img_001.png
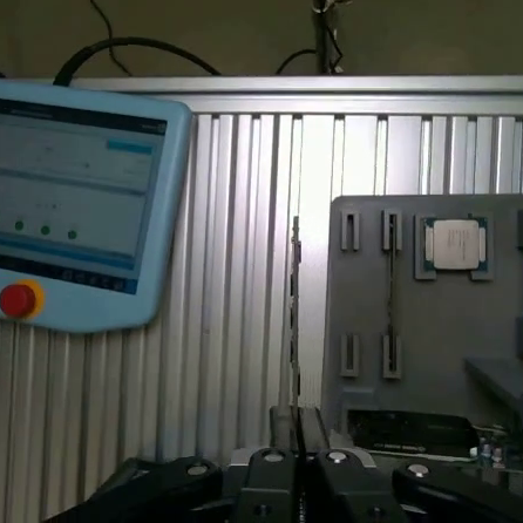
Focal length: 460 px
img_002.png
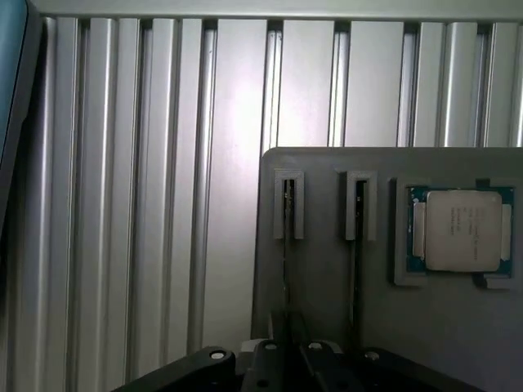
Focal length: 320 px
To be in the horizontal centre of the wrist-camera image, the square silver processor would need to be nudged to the left.
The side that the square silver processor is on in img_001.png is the right.
